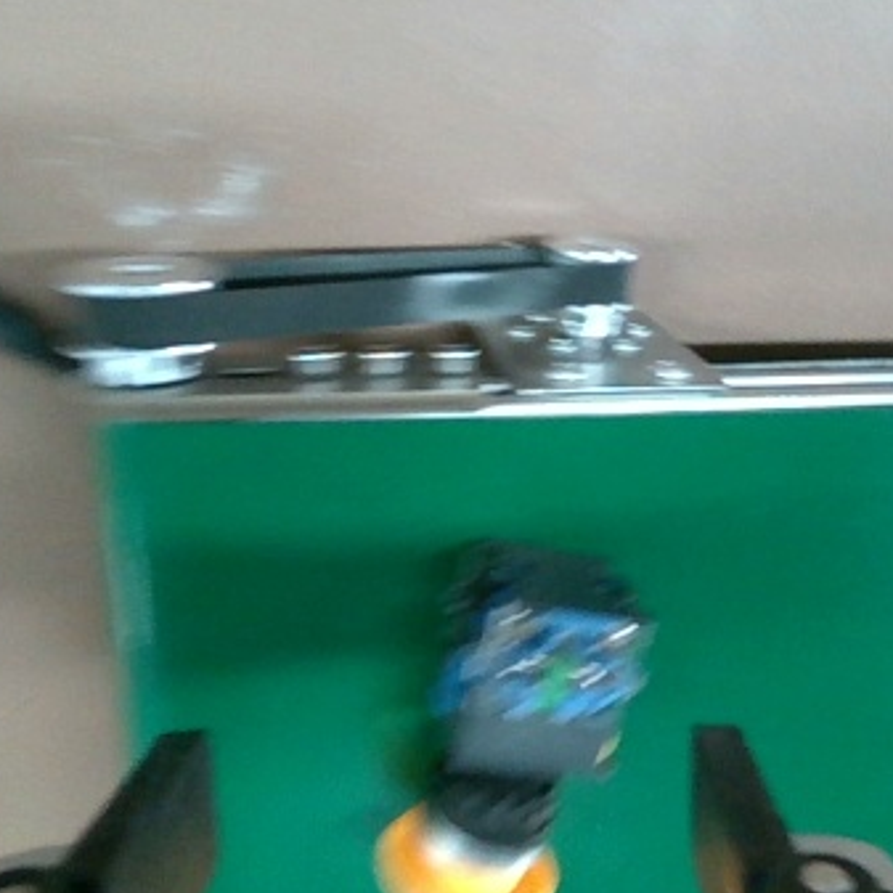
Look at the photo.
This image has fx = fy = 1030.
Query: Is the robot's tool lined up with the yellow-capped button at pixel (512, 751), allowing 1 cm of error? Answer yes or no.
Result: No.
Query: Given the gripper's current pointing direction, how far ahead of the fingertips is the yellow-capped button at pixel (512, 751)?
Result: 5.3 cm.
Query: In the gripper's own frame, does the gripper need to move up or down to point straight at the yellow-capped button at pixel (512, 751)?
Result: Down.
